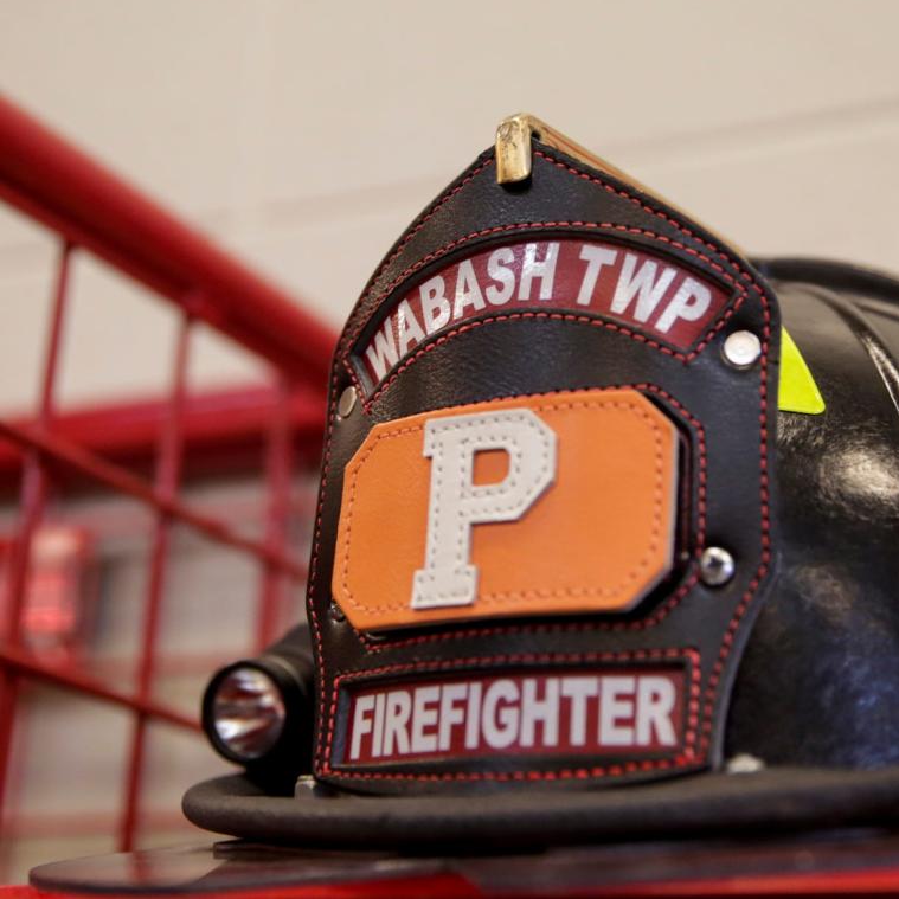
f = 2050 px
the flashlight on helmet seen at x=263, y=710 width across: 2.8 cm.
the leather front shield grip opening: 10.8 cm.
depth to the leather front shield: 47.8 cm.
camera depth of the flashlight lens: 53.7 cm.
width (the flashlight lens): 2.5 cm.
